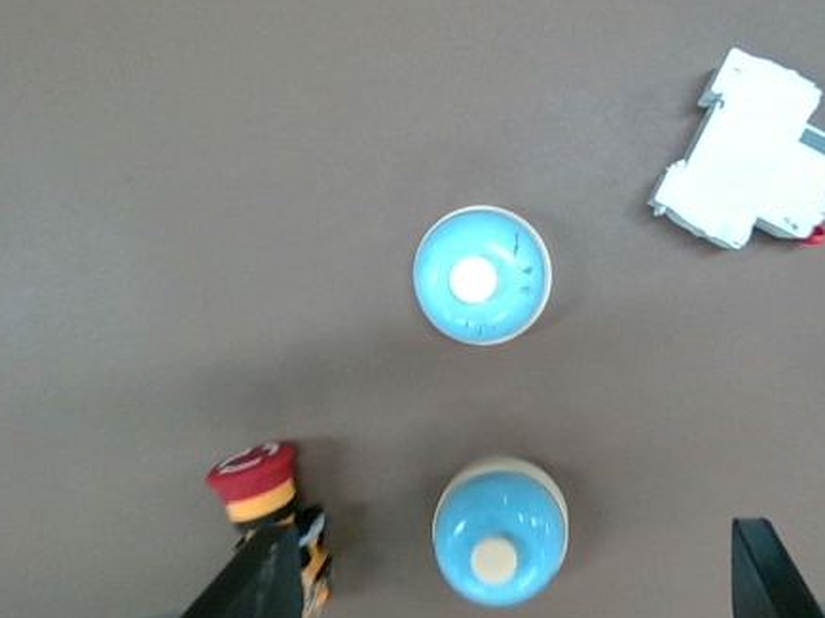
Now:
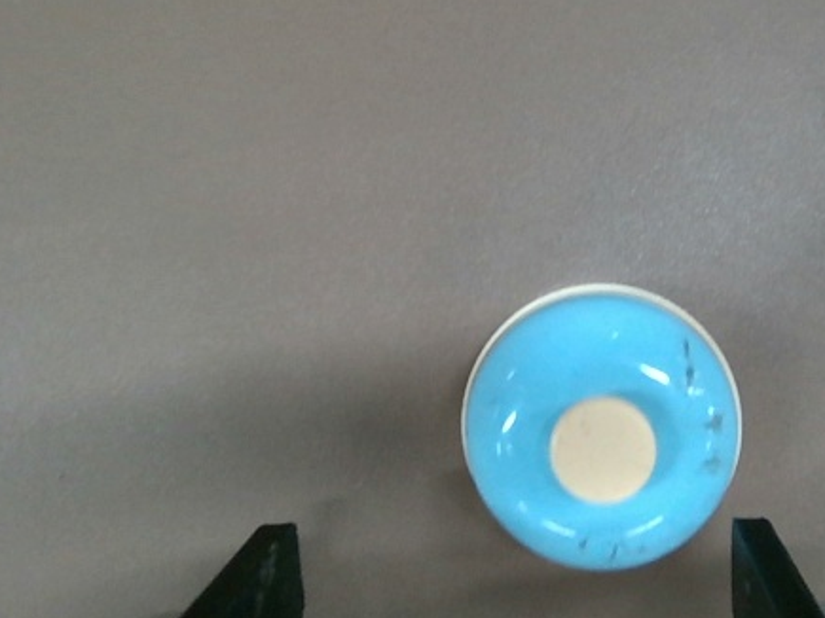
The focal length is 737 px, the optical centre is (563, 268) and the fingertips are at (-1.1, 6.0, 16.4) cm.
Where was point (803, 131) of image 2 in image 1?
[594, 127]
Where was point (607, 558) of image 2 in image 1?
[477, 332]
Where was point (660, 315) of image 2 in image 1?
[505, 220]
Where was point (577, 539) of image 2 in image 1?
[463, 322]
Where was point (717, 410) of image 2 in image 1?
[530, 265]
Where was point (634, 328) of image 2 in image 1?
[490, 226]
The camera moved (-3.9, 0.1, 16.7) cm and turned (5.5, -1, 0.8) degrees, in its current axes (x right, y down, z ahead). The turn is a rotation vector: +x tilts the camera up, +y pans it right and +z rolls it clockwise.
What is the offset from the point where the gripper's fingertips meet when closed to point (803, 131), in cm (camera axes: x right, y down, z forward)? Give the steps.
In image 1: (594, 127)
Lens distortion: small
Corrected for the turn = (594, 127) rotated by (-5.5, 1, -0.8) degrees = (605, 199)
Shift in x = 605 - 803 = -198 px
Pixels from centre = 605 - 563 = 42 px
Depth = (focal length * move right - pixels from centre * move ahead) / shift = (737 * (-3.9) - 42 * 16.7) / (-198) = (-2874.3 - 701.4) / (-198) = -3575.7 / (-198) = 18.1 cm
Right of the camera = (x - centre x) * depth / focal length = (803 - 563) * 18.1 / 737 = 5.9 cm
Down from the camera = (y - centre y) * depth / focal length = (131 - 268) * 18.1 / 737 = -3.4 cm
From the fingertips = (right, down, depth) - fingertips = (5.9, -3.4, 18.1) - (-1.1, 6.0, 16.4) = (7.0, -9.4, 1.7) cm
Would the fingertips close on that exact spot? no
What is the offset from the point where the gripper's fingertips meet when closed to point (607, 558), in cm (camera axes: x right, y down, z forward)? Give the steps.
In image 1: (477, 332)
Lens distortion: small
Corrected for the turn = (477, 332) rotated by (-5.5, 1, -0.8) degrees = (490, 405)
Shift in y = 405 - 558 = -153 px
Pixels from centre = 405 - 268 = 137 px
Depth = (focal length * move down - pixels from centre * move ahead) / shift = (737 * 0.1 - 137 * 16.7) / (-153) = (73.7 - 2287.9) / (-153) = -2214.2 / (-153) = 14.5 cm
Right of the camera = (x - centre x) * depth / focal length = (607 - 563) * 14.5 / 737 = 0.9 cm
Down from the camera = (y - centre y) * depth / focal length = (558 - 268) * 14.5 / 737 = 5.7 cm
From the fingertips = (right, down, depth) - fingertips = (0.9, 5.7, 14.5) - (-1.1, 6.0, 16.4) = (2.0, -0.3, -1.9) cm
Would the fingertips close on that exact spot? yes
